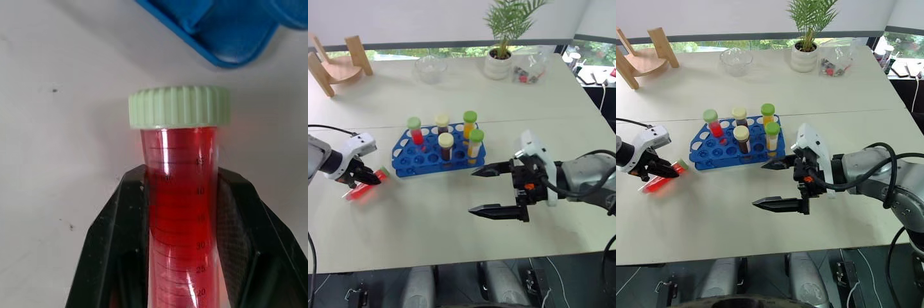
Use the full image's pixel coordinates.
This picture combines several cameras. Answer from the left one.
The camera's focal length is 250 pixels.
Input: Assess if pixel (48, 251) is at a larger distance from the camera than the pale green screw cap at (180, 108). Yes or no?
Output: yes
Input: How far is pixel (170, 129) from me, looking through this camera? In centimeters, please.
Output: 8.3 centimeters
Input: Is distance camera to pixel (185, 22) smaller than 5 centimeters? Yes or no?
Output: no
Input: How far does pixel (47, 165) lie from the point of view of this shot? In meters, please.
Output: 0.100 meters
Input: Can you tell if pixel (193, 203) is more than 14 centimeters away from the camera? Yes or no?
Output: no
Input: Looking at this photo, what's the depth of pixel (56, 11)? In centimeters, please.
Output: 9.1 centimeters
